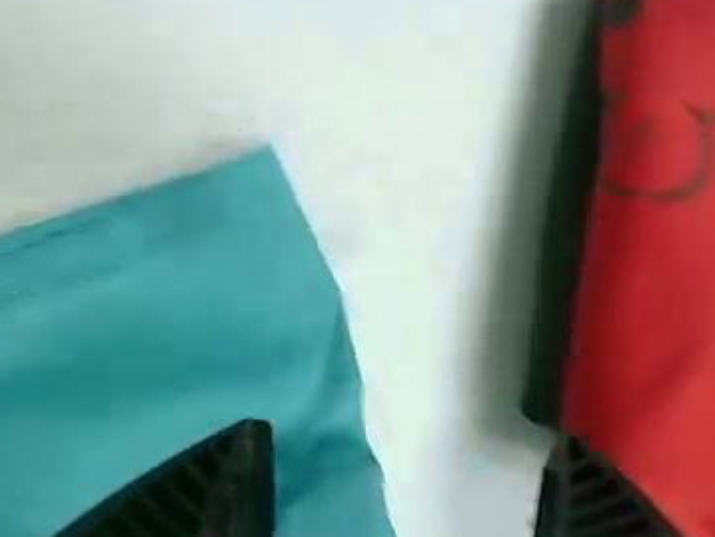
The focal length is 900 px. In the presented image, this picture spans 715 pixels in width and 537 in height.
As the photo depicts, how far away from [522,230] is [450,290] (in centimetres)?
2.4

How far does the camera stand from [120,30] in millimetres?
228

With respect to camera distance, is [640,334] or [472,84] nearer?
[640,334]

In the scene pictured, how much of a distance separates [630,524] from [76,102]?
0.172 m

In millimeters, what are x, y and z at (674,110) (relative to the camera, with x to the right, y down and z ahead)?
(69, -34, 203)

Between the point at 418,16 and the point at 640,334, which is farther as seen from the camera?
the point at 418,16

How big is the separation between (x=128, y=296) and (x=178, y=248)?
0.055 feet

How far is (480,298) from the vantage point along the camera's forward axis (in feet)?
0.762

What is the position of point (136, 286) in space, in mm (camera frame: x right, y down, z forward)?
(-53, 4, 216)

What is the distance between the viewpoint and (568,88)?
236 mm

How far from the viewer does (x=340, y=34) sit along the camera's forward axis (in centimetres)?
23.2

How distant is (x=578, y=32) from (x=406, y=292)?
0.079 meters

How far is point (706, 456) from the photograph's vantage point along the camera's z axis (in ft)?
0.623

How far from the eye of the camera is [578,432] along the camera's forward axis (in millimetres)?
199

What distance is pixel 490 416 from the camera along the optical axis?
0.231m

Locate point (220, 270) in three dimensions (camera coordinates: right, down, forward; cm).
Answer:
(-3.3, 0.0, 21.8)

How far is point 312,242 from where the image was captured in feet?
0.734

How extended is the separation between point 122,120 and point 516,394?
0.122 m

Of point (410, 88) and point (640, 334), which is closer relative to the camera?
point (640, 334)

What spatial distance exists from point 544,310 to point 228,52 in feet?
0.335

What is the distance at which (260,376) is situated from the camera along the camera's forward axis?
21.9 centimetres
